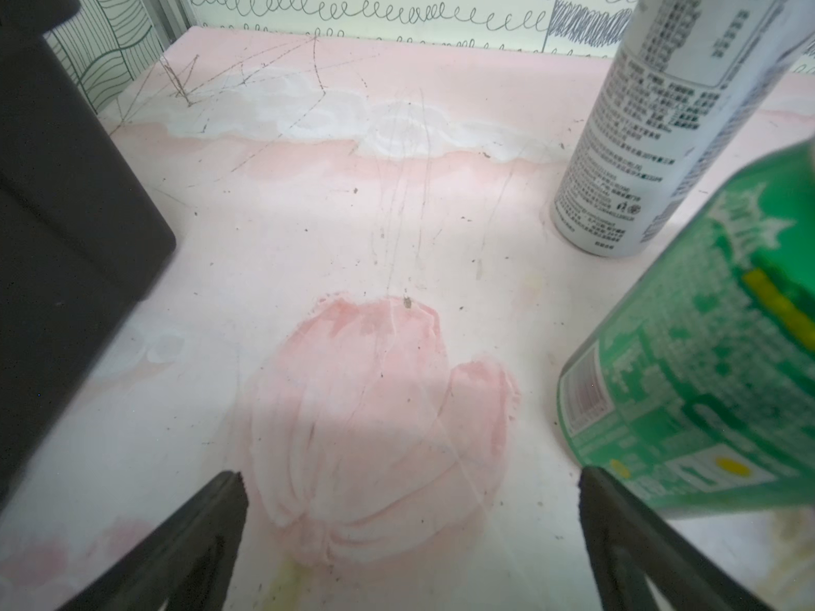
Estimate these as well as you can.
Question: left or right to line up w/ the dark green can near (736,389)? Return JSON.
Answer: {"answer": "right"}

